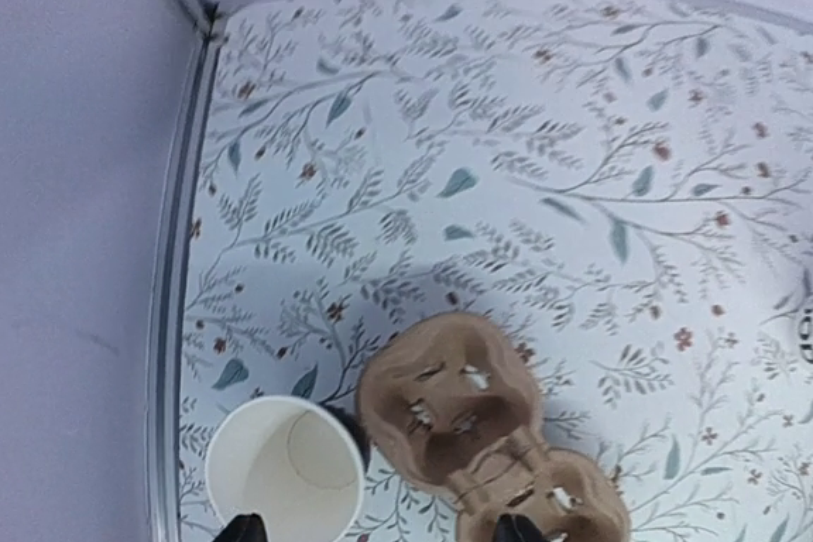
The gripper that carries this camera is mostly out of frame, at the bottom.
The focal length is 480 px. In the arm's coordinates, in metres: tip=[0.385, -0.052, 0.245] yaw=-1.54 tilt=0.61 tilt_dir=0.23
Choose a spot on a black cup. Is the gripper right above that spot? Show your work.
Black cup: pixel (284, 474)
Going straight down, the gripper lands at: (429, 420)
Offset right in the picture ≈ -0.100 m
Offset up in the picture ≈ -0.040 m
Picture right, in the arm's axes = (cos(yaw), sin(yaw)) = (cos(-1.54), sin(-1.54)) = (0.031, -1.000)
Picture up, in the arm's axes = (-sin(yaw), cos(yaw)) = (1.000, 0.031)
Move = offset right × picture right + offset up × picture up = -0.100 × (0.031, -1.000) + (-0.040) × (1.000, 0.031) = (-0.043, 0.099) m
New position = tip + move = (0.385, -0.052) + (-0.043, 0.099) = (0.342, 0.047) m
Length of the move = √((-0.043)² + 0.099²) = 0.108 m
Lined up (within 0.02 m)? 0.108 ≥ 0.02, so no
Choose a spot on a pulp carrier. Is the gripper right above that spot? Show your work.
Pulp carrier: pixel (491, 450)
Going straight down, the gripper lands at: (429, 420)
Offset right in the picture ≈ 0.041 m
Offset up in the picture ≈ -0.016 m
Picture right, in the arm's axes = (cos(yaw), sin(yaw)) = (cos(-1.54), sin(-1.54)) = (0.031, -1.000)
Picture up, in the arm's axes = (-sin(yaw), cos(yaw)) = (1.000, 0.031)
Move = offset right × picture right + offset up × picture up = 0.041 × (0.031, -1.000) + (-0.016) × (1.000, 0.031) = (-0.015, -0.041) m
New position = tip + move = (0.385, -0.052) + (-0.015, -0.041) = (0.370, -0.093) m
Length of the move = √((-0.015)² + (-0.041)²) = 0.044 m
Lined up (within 0.02 m)? 0.044 ≥ 0.02, so no
